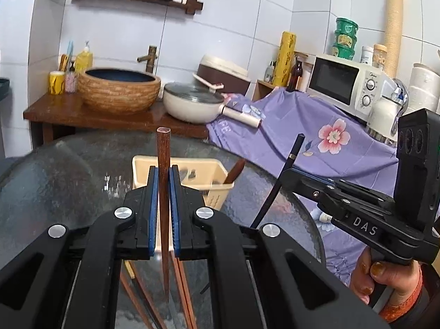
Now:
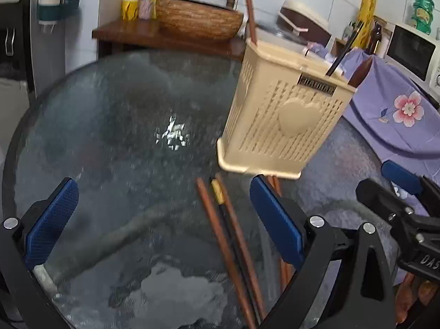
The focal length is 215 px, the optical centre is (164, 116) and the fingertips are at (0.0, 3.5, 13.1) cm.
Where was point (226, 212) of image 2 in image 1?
[137, 283]
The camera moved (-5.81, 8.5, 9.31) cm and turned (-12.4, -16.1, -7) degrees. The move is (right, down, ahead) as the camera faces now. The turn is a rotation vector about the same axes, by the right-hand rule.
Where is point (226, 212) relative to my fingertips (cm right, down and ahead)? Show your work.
Match in image 1: (137, 283)
Lens distortion: too large to triangulate
Estimated depth ≈ 21.0 cm
Right of the camera ≈ 6.7 cm
Down from the camera ≈ 10.4 cm
From the fingertips = (right, down, depth) - fingertips = (6.7, 10.4, 21.0) - (0.0, 3.5, 13.1) = (6.7, 6.9, 7.9) cm
Is that point where the fingertips would close? no
